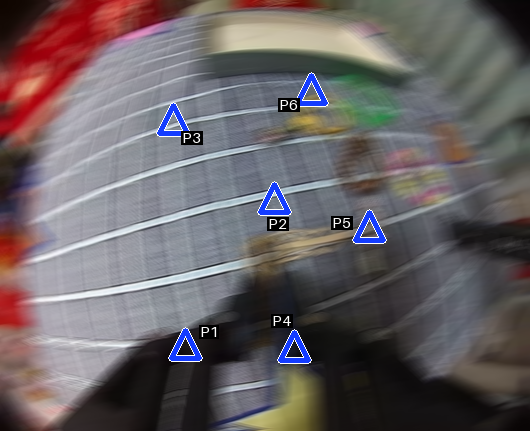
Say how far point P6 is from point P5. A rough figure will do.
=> 0.16 m.
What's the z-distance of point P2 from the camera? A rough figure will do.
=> 0.14 m.
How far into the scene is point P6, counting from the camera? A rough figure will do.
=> 0.18 m.
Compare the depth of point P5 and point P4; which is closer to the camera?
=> Point P4.
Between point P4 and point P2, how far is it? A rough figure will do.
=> 0.10 m.
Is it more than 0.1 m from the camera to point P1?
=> No.
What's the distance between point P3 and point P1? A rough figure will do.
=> 0.18 m.
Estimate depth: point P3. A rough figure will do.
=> 0.16 m.
